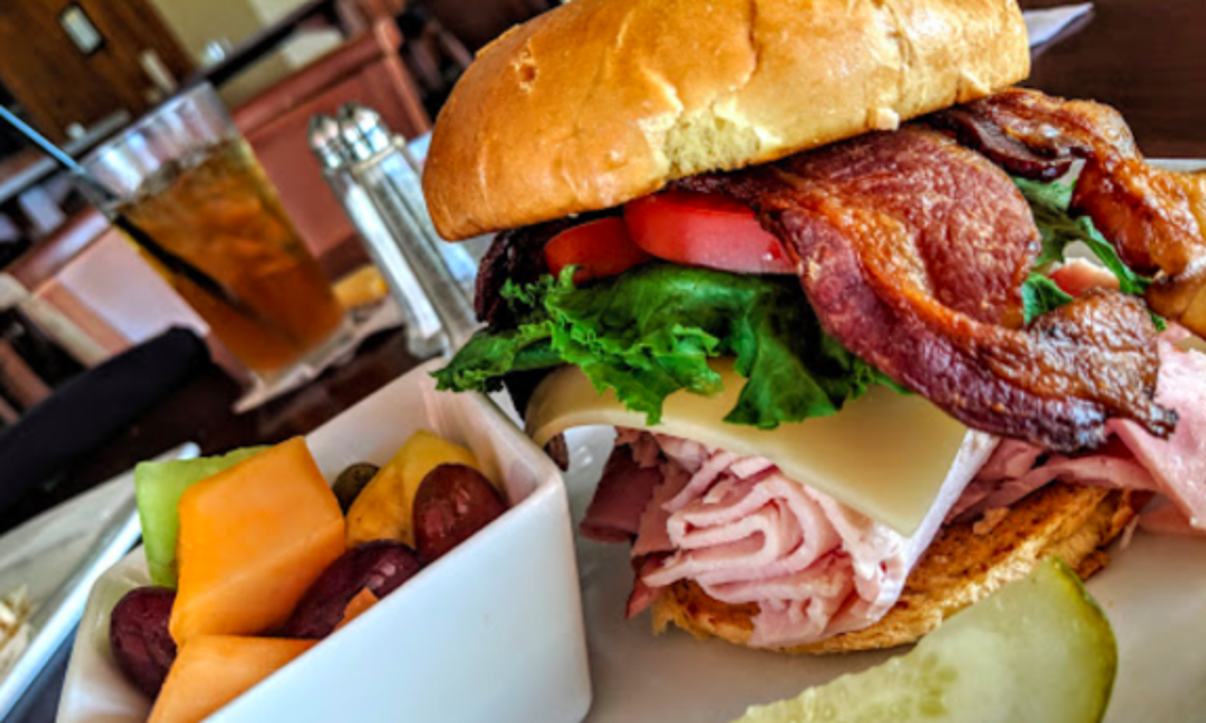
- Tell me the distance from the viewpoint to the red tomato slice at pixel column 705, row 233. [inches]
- ~8.3 in
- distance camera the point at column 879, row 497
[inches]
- ~7.9 in
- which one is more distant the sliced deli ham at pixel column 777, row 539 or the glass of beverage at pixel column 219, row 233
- The glass of beverage
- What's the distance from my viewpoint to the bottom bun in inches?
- ~8.7 in
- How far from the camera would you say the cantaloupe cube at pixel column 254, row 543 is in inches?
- ~8.3 in
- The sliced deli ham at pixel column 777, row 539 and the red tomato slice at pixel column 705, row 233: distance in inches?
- ~2.6 in
